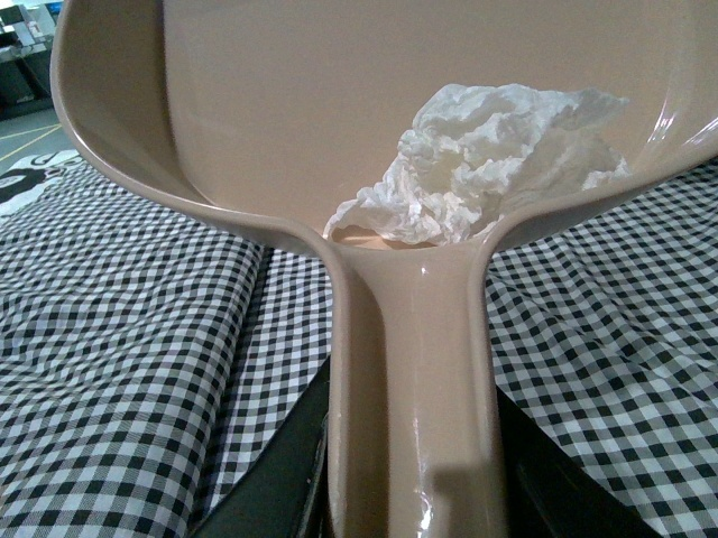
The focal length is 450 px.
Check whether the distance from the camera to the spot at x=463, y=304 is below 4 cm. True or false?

False.

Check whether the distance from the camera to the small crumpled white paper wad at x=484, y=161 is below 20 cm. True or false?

True.

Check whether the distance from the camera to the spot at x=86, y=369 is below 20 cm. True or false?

False.

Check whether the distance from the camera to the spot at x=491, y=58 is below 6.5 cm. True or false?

False.

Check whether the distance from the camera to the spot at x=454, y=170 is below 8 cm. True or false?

False.

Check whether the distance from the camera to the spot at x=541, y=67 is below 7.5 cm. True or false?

False.

